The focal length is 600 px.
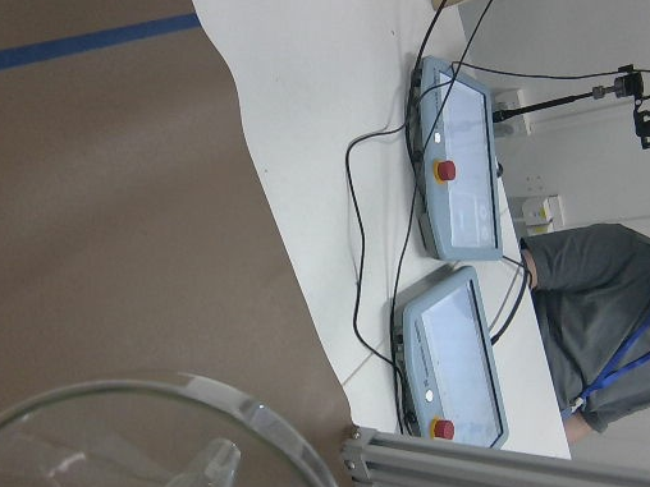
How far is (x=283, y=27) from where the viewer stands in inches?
26.32

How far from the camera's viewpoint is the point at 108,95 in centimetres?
37.0

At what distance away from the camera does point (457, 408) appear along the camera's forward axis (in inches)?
33.38

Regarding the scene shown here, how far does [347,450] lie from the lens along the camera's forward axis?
19.99 inches

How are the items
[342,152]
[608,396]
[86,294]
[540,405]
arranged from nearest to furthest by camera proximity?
1. [86,294]
2. [342,152]
3. [540,405]
4. [608,396]

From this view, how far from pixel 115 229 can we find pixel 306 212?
0.325m

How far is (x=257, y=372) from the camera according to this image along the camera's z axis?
1.464ft

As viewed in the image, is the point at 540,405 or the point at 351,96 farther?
the point at 540,405

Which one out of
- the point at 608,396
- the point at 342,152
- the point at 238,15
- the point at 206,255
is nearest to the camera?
the point at 206,255

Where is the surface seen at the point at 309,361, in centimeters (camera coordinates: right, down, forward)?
(-1.3, 9.8, 49.2)

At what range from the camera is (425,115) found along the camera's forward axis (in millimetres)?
842

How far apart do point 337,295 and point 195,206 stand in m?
0.317

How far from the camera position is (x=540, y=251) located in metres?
1.307

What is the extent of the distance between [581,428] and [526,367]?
0.516 m

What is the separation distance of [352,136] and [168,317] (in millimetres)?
430

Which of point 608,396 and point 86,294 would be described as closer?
point 86,294

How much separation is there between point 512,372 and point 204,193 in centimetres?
81.5

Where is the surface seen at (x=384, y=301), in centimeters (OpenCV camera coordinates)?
(7.8, 7.5, 77.6)

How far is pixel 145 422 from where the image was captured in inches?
9.13

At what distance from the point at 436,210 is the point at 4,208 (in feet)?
2.032

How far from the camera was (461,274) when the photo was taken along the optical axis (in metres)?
0.887

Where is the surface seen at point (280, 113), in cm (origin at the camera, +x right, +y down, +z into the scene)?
(-4.8, -14.2, 65.4)

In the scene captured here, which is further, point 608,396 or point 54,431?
point 608,396
